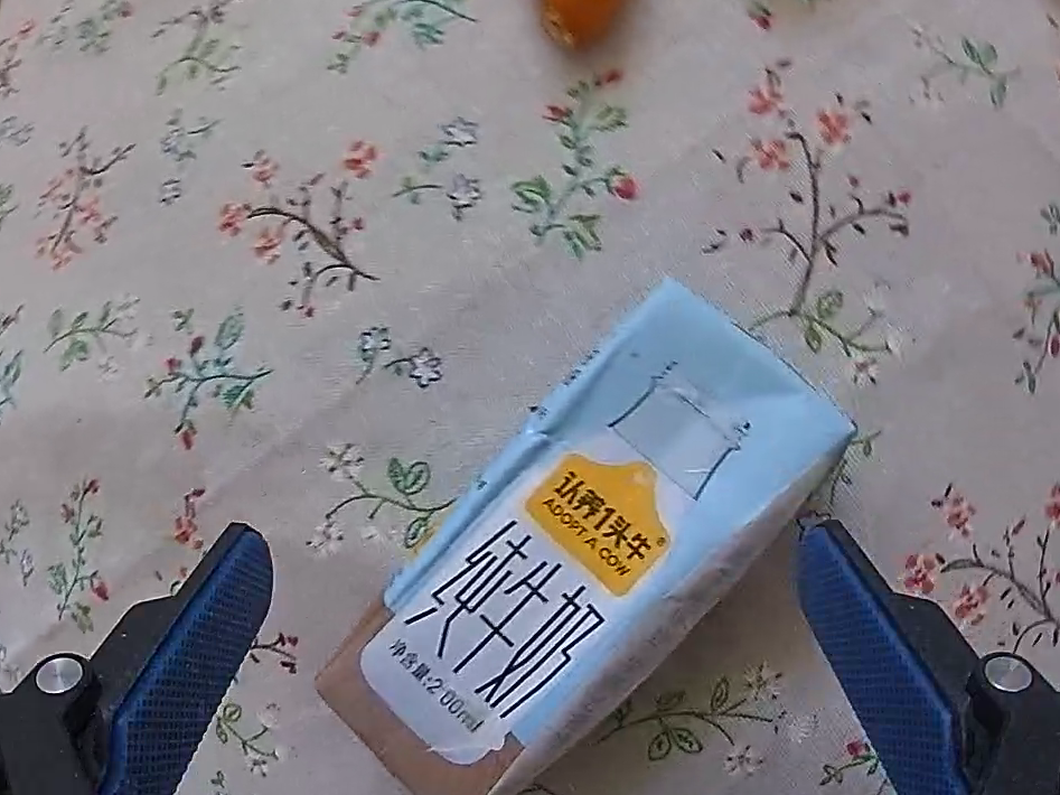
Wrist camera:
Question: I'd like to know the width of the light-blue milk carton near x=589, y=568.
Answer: 2.0 inches

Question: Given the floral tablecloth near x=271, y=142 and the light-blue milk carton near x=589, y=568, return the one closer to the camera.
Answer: the light-blue milk carton

